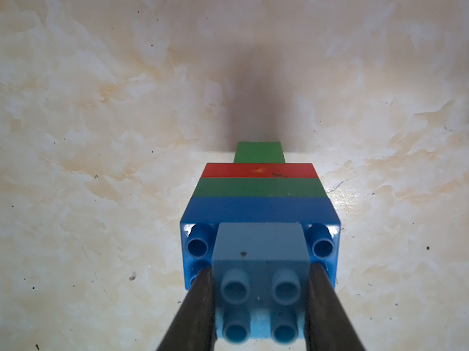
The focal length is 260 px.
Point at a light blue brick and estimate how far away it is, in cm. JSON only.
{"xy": [261, 251], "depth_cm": 8.6}
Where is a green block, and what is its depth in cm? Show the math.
Pixel: (261, 190)
Opposite edges: (196, 187), (323, 187)
Span in the image = 323 − 196 = 127 px
True span ≈ 6.2 cm
Depth = focal length × true span / span in the image = 260 × 6.2 / 127 = 12.7 cm
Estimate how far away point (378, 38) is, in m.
0.18
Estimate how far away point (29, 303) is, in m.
0.23
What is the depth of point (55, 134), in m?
0.19
